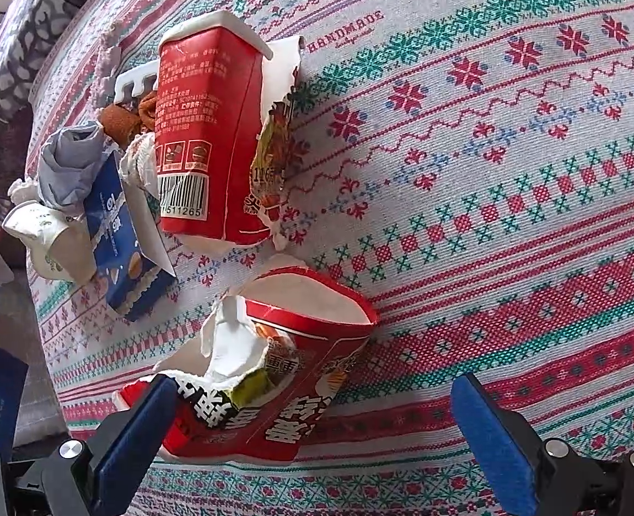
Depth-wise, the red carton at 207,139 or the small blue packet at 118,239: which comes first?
red carton
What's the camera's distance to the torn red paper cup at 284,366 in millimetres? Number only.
99
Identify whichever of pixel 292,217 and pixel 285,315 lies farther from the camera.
pixel 292,217
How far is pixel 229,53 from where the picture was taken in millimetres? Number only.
106
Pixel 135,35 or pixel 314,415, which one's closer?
pixel 314,415
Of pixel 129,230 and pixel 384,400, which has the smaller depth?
pixel 384,400
